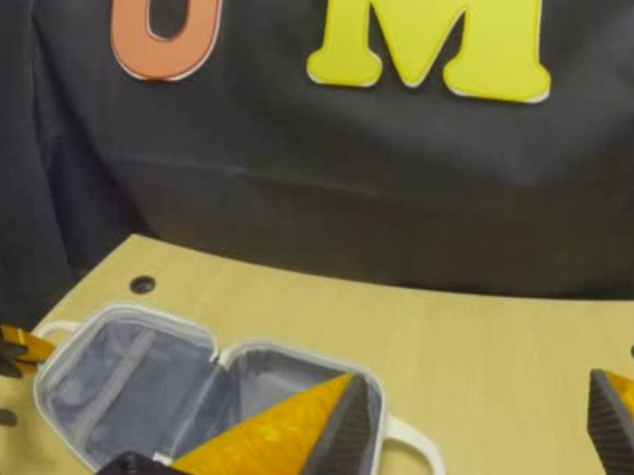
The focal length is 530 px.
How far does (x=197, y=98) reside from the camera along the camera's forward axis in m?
0.850

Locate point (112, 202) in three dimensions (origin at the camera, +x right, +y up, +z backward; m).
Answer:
(-0.441, 0.075, -1.061)

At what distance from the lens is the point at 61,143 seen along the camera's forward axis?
101.8cm

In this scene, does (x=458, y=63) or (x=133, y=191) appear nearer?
(x=458, y=63)

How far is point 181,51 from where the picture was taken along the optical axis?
2.699 ft

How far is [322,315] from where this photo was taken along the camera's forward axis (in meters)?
0.828

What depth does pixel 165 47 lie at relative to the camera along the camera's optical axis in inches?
32.57

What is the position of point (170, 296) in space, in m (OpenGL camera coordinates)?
(-0.254, -0.114, -0.870)

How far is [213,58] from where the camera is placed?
809mm

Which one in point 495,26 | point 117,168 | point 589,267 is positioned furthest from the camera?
point 117,168

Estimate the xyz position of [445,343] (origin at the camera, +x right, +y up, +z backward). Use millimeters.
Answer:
(186, -181, -759)

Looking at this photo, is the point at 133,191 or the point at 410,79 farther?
the point at 133,191

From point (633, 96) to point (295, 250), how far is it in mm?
612

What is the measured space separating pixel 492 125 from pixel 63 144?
2.842ft

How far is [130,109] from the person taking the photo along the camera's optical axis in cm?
90.2

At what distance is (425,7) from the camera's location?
65.4 centimetres

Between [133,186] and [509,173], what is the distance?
26.98 inches

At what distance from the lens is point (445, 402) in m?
0.649

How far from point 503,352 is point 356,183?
14.59 inches

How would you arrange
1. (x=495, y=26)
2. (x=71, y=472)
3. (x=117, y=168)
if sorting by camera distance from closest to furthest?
(x=71, y=472)
(x=495, y=26)
(x=117, y=168)

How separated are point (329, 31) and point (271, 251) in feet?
1.429

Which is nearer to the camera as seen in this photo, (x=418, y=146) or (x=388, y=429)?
(x=388, y=429)

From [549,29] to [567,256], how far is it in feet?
1.339
